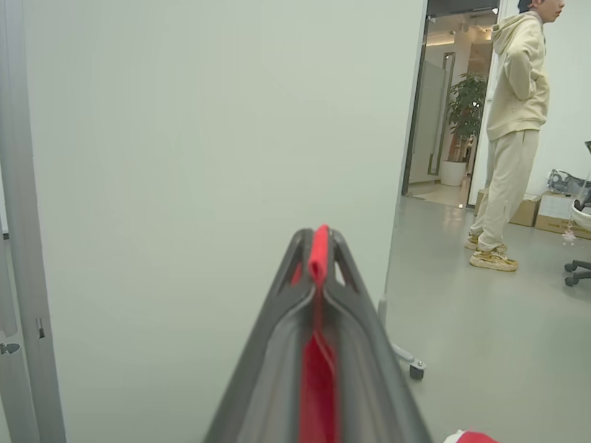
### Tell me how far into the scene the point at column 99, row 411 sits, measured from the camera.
24.8 inches

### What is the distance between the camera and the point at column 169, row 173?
24.3 inches

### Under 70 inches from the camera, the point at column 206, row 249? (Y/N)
Y

